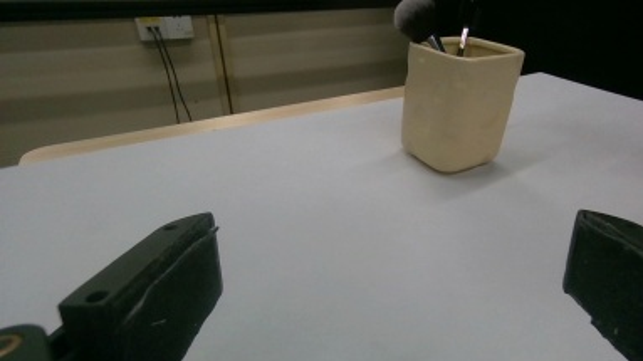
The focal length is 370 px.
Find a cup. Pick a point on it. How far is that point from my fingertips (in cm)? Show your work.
Where the fingertips would meet: at (387, 226), depth: about 11.4 cm
Cup: at (459, 96), depth: about 30.2 cm
Ahead = object depth - fingertip depth = 30.2 - 11.4 = 18.8 cm
Right of the fingertips: about 7.6 cm
Down from the fingertips: about -9.5 cm
Distance = sqrt(ahead^2 + right^2 + down^2) = sqrt(18.8^2 + 7.6^2 + (-9.5)^2) = 22.4 cm
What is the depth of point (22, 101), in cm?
112.5
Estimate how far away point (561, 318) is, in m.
0.213
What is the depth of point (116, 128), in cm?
129.6
